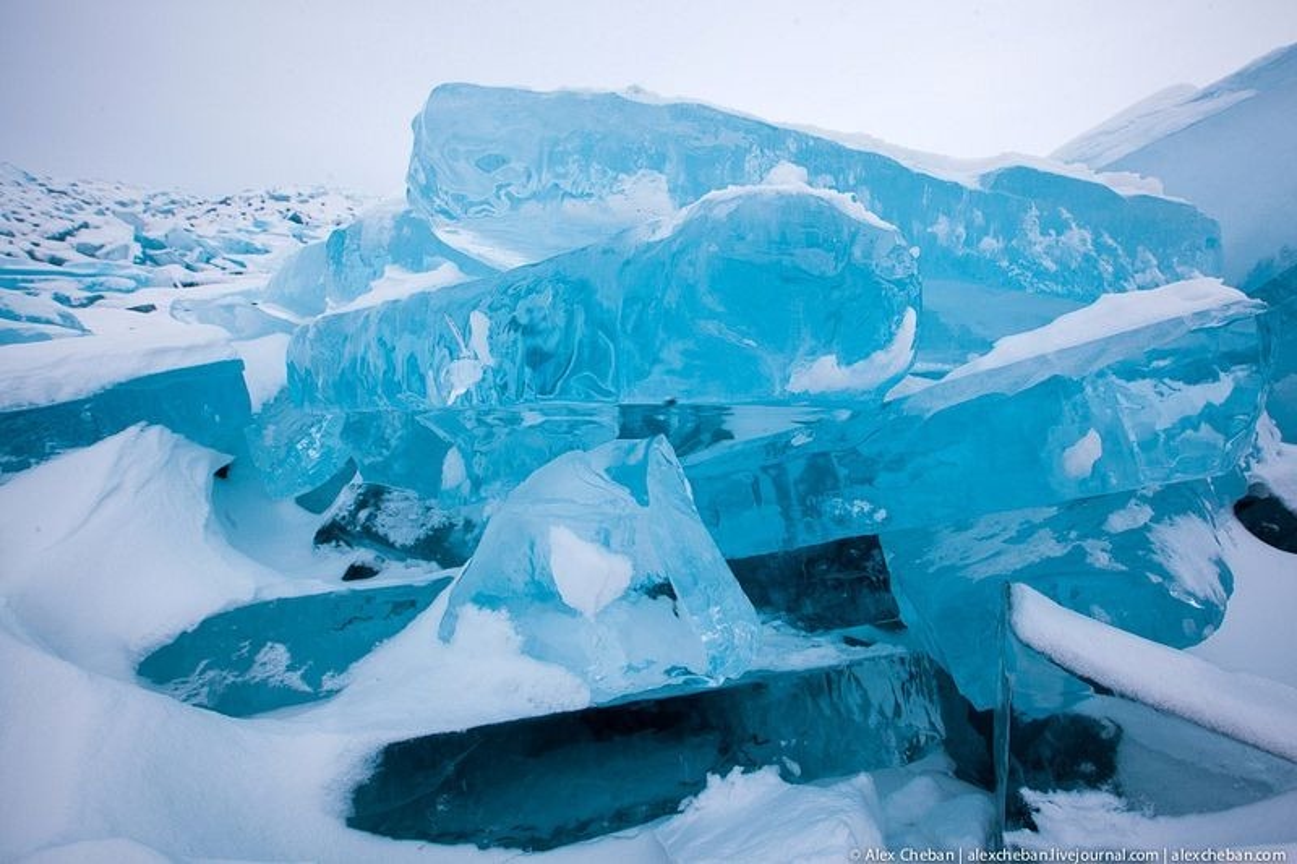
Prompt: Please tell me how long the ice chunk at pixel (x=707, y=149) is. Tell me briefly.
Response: Best guess, 1.96m.

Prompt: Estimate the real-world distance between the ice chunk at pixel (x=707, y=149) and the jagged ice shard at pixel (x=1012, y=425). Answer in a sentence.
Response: My estimate is 0.95m.

